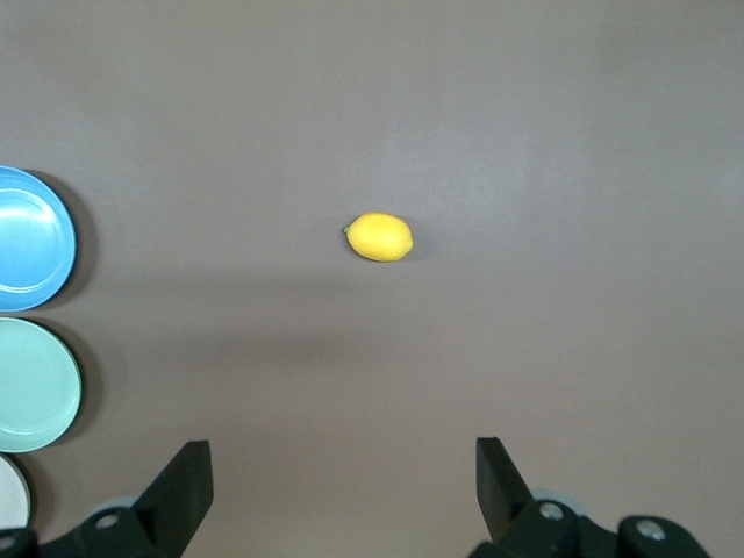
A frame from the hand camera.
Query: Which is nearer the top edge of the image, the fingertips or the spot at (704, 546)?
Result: The fingertips
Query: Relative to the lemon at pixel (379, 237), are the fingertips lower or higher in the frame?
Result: Lower
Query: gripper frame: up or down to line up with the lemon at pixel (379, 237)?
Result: Up
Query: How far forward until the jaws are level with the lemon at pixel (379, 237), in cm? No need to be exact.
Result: Approximately 42 centimeters
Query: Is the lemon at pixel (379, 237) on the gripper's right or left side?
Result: Right
